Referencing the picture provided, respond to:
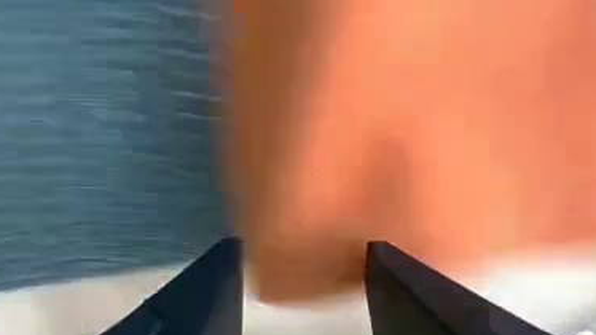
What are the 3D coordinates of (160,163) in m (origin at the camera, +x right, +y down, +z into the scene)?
(-0.034, -0.001, 0.125)

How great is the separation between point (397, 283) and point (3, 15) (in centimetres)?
10.6

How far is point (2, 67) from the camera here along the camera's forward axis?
0.391ft

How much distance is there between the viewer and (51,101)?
0.399 feet

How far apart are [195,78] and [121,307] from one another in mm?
63

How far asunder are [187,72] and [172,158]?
0.069 feet

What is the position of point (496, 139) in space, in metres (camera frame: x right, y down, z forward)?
(0.046, -0.006, 0.123)

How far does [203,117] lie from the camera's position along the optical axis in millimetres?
123

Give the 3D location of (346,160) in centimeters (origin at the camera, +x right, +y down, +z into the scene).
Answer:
(1.1, -0.2, 11.8)

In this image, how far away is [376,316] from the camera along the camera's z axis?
0.10 m

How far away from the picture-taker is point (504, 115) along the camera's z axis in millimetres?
123

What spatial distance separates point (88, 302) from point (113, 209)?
0.03 m

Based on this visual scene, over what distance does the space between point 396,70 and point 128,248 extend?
0.08 m

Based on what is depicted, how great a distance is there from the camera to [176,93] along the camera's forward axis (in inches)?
4.79

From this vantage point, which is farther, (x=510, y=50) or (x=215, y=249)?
(x=510, y=50)

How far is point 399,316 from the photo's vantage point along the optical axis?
0.09 metres

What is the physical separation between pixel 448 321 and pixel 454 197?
5.6cm

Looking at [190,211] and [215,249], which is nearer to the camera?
[215,249]

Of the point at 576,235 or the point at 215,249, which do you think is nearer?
the point at 215,249

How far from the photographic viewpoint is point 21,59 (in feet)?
0.39

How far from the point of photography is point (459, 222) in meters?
0.12
